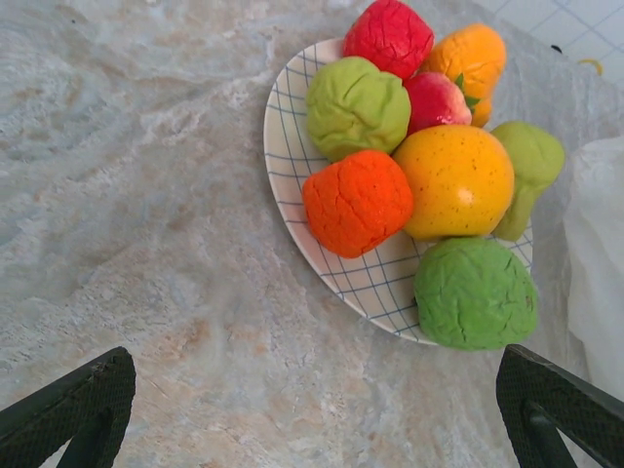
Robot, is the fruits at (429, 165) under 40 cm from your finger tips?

yes

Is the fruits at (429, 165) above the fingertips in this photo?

yes

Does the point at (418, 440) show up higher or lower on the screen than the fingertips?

lower

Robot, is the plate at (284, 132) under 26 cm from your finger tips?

yes

